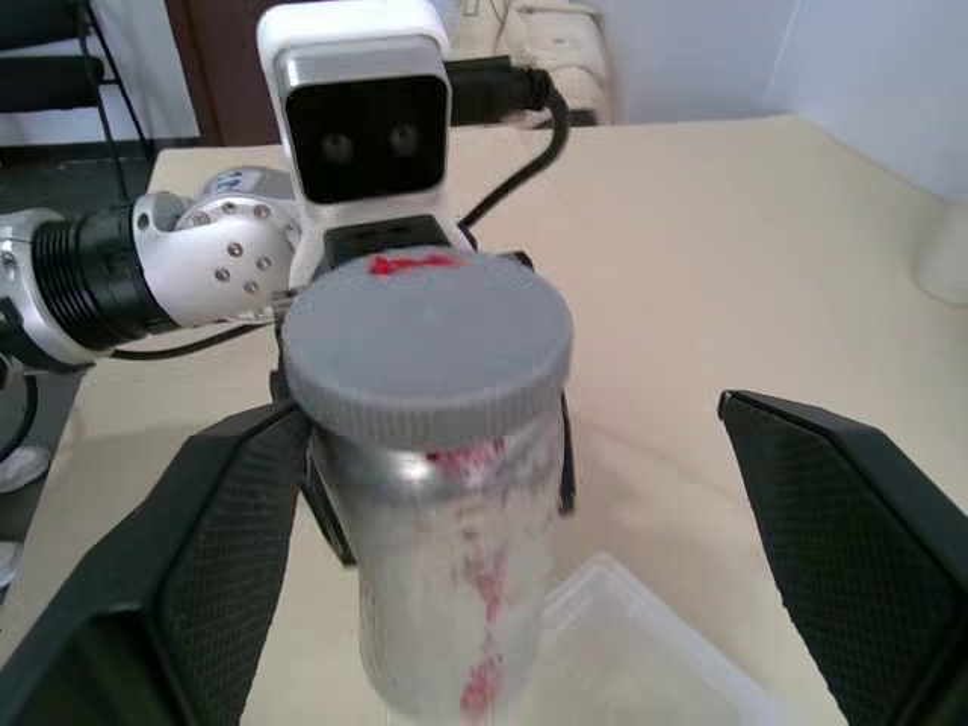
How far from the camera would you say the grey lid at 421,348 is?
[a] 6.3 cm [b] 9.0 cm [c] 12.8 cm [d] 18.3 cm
[b]
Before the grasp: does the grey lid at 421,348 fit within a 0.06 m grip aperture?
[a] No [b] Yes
[b]
